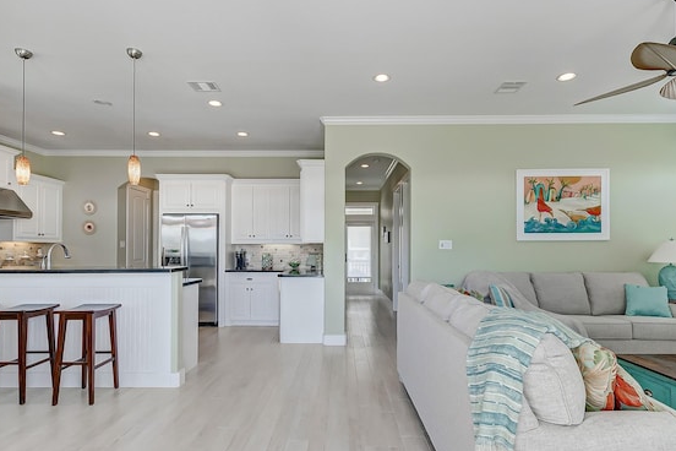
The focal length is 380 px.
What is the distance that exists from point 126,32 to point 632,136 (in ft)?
18.2

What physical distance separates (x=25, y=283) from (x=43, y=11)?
227cm

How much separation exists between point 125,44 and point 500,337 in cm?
335

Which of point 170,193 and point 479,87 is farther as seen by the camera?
point 170,193

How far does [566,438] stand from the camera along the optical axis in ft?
4.16

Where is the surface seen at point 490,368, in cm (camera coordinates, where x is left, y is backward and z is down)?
(-54, -133, 50)

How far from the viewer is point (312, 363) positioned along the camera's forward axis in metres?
4.03

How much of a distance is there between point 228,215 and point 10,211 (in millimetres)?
2764

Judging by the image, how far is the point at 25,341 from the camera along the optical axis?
2.96 m

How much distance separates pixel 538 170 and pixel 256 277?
4.29 m

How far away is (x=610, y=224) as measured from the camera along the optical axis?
15.5 ft

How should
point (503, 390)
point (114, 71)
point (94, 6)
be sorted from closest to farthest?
point (503, 390) → point (94, 6) → point (114, 71)

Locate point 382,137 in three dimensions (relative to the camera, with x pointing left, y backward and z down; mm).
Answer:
(-562, -4844, -1093)

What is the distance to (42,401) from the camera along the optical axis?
9.93 feet

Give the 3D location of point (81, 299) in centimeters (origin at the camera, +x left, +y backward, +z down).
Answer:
(232, -345, 67)

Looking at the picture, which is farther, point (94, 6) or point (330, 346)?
point (330, 346)

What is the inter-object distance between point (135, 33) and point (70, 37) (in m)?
0.52

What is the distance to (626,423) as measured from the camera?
131 cm

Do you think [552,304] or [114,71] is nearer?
[114,71]

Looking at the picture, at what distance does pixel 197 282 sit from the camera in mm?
4056

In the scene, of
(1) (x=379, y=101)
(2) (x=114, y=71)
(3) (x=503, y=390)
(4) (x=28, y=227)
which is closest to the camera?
(3) (x=503, y=390)

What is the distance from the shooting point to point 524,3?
253 centimetres

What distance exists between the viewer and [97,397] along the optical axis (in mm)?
3091
